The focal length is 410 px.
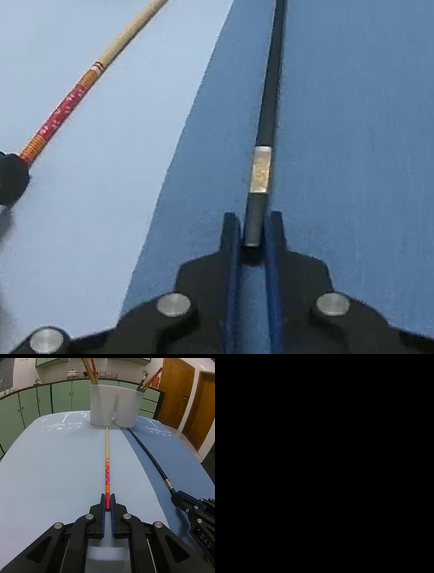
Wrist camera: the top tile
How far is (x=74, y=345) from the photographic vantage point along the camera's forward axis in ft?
0.248

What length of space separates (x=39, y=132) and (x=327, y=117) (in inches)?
5.10

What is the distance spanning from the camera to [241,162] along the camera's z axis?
150 millimetres

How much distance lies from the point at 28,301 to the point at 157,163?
7.2cm

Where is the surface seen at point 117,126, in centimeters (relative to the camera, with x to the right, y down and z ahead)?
(-4.4, -2.1, 17.5)

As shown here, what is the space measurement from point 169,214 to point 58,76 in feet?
0.401

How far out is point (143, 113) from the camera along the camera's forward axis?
0.585 ft

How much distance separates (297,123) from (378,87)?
0.134ft

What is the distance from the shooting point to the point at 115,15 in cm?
24.6

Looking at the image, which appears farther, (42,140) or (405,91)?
(42,140)

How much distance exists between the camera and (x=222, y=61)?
192mm

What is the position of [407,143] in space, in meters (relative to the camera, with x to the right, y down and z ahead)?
(0.070, -0.011, 0.140)

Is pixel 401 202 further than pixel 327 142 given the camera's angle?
No

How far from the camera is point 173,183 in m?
0.151

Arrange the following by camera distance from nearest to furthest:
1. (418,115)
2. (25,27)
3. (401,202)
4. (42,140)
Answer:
(401,202) → (418,115) → (42,140) → (25,27)

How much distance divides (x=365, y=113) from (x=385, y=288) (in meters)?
0.073

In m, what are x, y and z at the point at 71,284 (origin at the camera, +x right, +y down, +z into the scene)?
(-0.050, 0.038, 0.131)

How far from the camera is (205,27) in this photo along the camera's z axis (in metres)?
0.214

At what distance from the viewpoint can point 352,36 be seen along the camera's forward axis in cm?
18.5

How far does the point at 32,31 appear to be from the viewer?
0.260 m

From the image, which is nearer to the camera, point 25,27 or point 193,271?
point 193,271

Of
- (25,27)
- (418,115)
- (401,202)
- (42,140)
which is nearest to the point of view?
(401,202)

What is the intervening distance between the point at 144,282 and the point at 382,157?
0.093 meters
